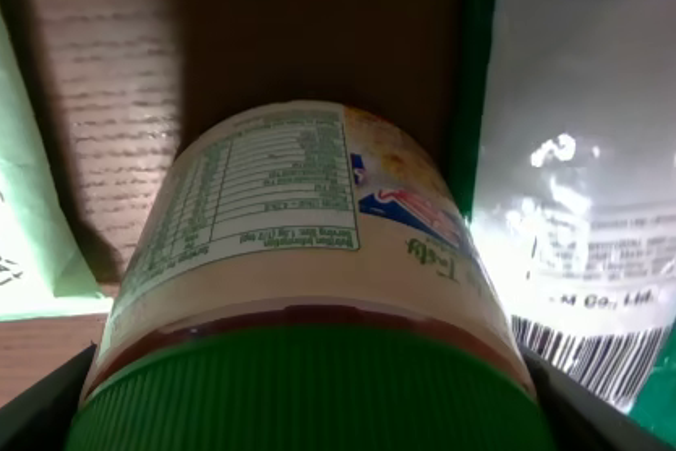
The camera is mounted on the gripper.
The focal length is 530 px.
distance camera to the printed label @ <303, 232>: 7.0 centimeters
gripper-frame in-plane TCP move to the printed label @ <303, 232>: Right: 0.1 centimeters, up: 3.8 centimeters
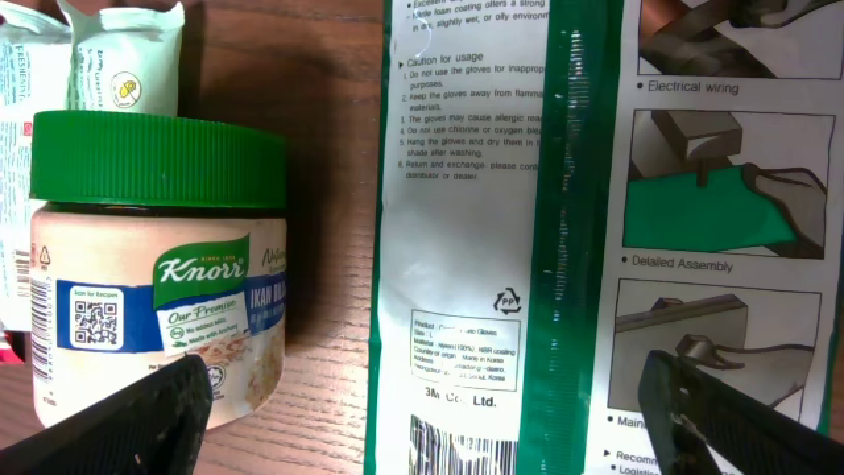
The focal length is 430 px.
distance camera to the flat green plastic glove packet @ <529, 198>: 12.6 centimeters
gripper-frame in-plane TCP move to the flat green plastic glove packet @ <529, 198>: Right: 3.3 centimeters, up: 2.9 centimeters
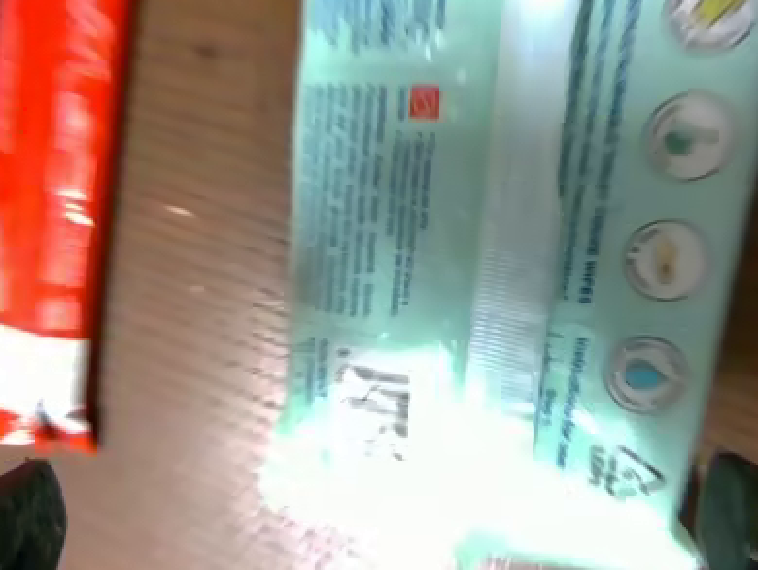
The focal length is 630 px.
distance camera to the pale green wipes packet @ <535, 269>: 10.3 centimeters
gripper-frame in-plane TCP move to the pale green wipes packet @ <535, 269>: Right: 2.7 centimeters, up: 3.0 centimeters
